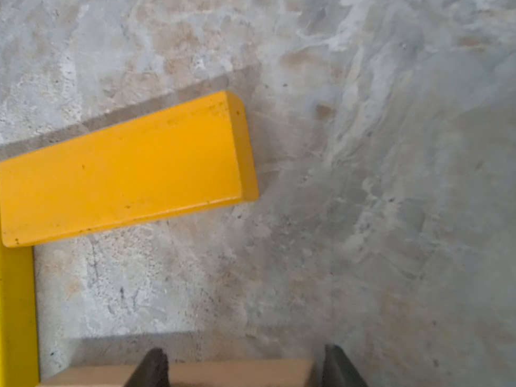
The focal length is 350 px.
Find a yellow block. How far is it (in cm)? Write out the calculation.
Position in the image: (165, 164)
Endpoints: (113, 126), (132, 222)
Apparent size = sqrt((132 - 113)**2 + (222 - 126)**2) = 98 px
Physical size ~ 2.9 cm
Depth = focal length * physical size / apparent size = 350 * 2.9 / 98 = 10.4 cm
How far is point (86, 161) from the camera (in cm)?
11.4
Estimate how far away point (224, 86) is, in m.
0.118
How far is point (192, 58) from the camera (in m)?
0.123
